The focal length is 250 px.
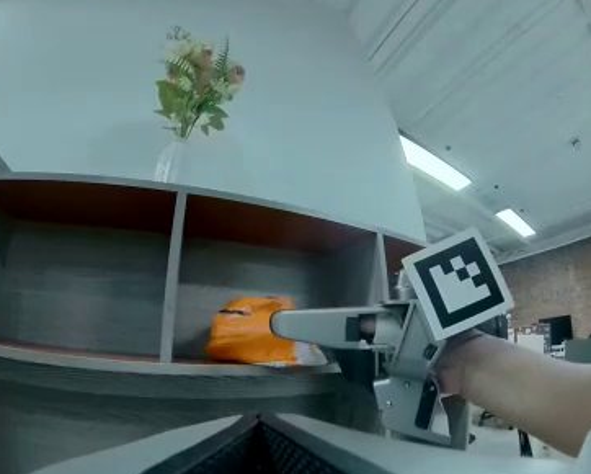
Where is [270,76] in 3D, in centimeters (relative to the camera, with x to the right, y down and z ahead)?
(-5.7, -47.4, 69.5)

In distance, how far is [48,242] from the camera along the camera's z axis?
0.916 feet

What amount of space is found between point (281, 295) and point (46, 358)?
36.4 cm

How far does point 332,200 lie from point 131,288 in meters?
0.458

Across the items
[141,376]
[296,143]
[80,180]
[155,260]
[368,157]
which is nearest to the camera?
[80,180]

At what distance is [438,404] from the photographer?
0.521ft

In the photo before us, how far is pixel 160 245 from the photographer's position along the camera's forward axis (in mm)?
364

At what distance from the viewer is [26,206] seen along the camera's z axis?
0.805 ft

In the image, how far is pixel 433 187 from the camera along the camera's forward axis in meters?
3.069

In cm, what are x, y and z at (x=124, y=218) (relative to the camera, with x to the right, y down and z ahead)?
(-25.0, -4.0, 32.0)

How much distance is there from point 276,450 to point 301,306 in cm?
37.1

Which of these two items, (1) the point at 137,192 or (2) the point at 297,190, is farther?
(2) the point at 297,190

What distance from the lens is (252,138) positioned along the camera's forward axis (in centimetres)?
55.9

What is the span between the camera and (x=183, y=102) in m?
0.364

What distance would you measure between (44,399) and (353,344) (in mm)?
424

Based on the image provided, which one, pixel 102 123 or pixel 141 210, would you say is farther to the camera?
pixel 102 123

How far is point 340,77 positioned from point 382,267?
789 millimetres

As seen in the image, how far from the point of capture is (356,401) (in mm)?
351

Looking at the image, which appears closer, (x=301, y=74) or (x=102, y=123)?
(x=102, y=123)

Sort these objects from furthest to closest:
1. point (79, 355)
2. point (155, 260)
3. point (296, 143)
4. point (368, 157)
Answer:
1. point (368, 157)
2. point (296, 143)
3. point (155, 260)
4. point (79, 355)

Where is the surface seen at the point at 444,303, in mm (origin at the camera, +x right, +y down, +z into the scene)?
(102, 40, 155)

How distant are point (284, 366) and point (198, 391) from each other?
16.0 centimetres

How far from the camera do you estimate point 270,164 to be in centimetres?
54.9
